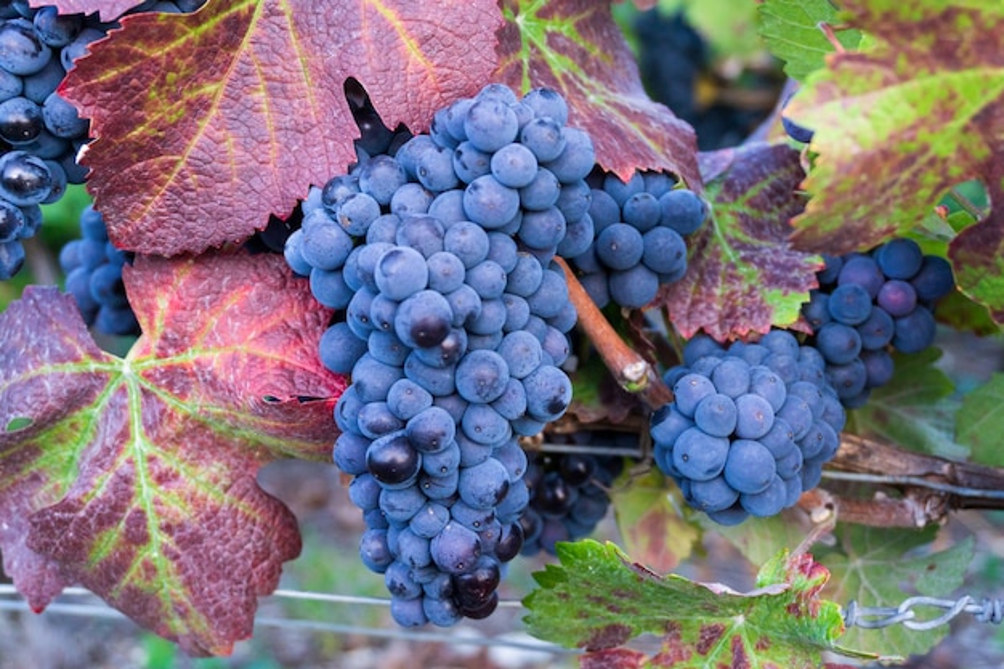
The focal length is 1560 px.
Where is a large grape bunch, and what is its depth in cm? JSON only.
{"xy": [449, 336], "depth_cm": 45.1}
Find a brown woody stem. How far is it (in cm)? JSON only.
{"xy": [615, 348], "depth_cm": 52.7}
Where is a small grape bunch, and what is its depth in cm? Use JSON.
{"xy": [748, 425], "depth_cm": 50.7}
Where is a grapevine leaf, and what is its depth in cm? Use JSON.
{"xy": [744, 247], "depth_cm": 55.6}
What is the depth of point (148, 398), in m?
0.52
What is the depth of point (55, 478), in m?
0.53
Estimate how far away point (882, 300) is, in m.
0.56
